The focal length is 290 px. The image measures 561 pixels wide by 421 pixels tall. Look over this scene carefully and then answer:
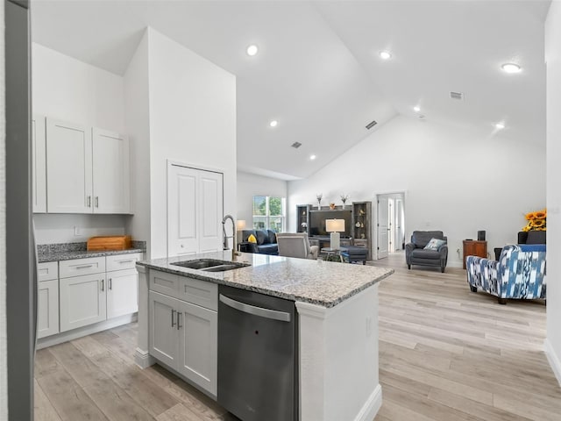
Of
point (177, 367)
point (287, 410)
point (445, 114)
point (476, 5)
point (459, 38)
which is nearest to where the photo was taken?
point (287, 410)

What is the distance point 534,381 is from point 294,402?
80.3 inches

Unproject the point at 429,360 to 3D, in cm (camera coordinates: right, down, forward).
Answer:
(131, 131, 256)

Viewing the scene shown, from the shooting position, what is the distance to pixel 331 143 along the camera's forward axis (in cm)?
827

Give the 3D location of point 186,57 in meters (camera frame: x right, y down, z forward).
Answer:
(-1.24, -2.02, 3.84)

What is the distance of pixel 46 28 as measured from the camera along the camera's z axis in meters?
3.11

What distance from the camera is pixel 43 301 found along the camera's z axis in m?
2.85

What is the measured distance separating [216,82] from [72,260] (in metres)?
2.96

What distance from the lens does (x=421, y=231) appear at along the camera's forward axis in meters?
7.52

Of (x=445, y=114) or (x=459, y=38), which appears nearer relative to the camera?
(x=459, y=38)

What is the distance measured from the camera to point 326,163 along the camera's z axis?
9.51 m

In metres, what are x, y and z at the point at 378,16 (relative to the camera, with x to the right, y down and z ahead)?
(1.16, -2.31, 3.47)

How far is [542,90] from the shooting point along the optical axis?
3611mm

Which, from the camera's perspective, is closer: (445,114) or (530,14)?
(530,14)

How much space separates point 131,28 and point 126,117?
103 cm

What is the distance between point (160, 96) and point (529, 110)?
17.2 ft

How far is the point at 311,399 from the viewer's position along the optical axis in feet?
4.58

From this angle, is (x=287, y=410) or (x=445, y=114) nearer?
(x=287, y=410)

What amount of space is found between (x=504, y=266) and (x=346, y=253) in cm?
361

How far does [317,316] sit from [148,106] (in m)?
3.22

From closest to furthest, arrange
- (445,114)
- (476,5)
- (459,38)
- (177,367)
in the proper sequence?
1. (177,367)
2. (476,5)
3. (459,38)
4. (445,114)

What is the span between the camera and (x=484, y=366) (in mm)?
2449

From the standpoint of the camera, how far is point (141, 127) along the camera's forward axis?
3572mm
